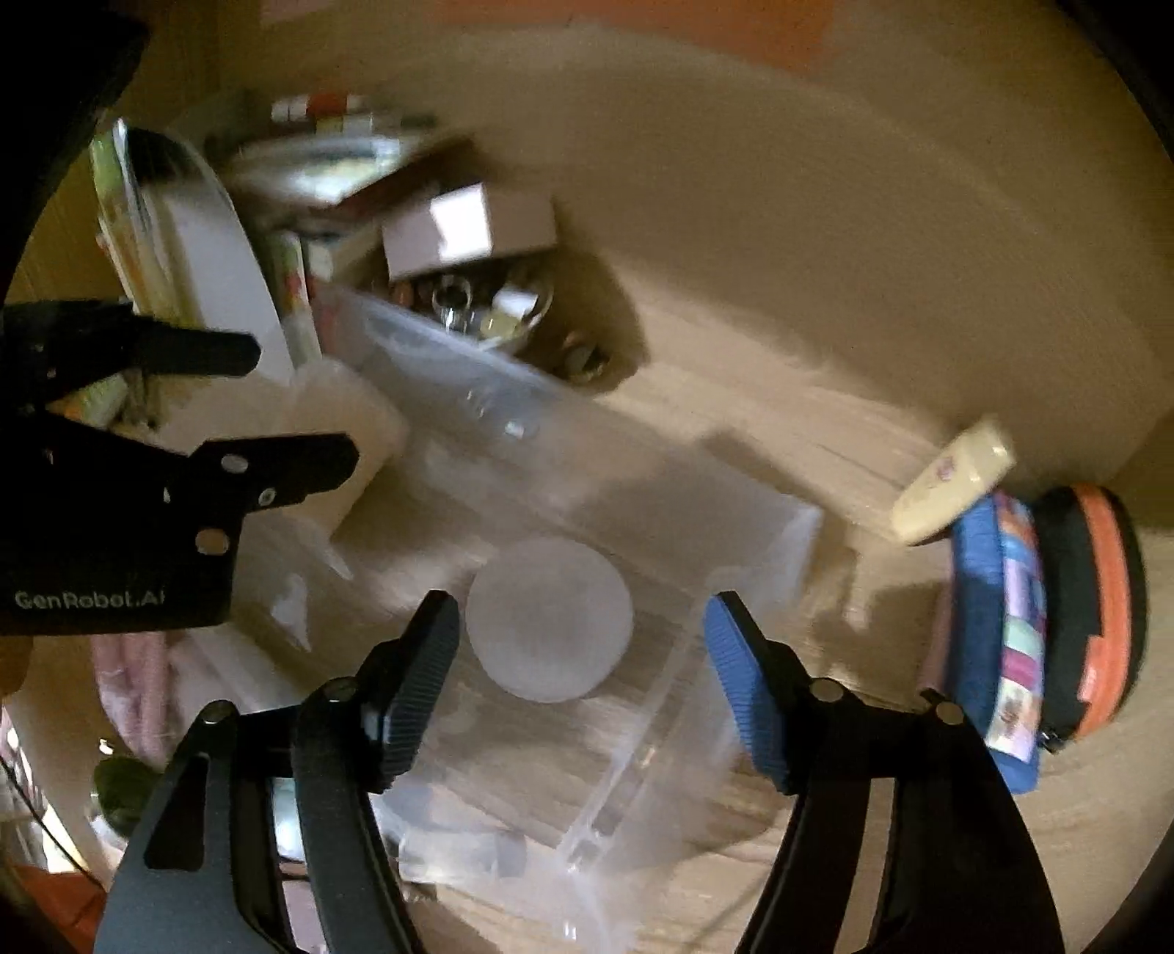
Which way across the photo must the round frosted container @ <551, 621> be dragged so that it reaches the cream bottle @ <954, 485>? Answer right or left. Right.
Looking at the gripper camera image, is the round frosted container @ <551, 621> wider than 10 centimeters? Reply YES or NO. NO.
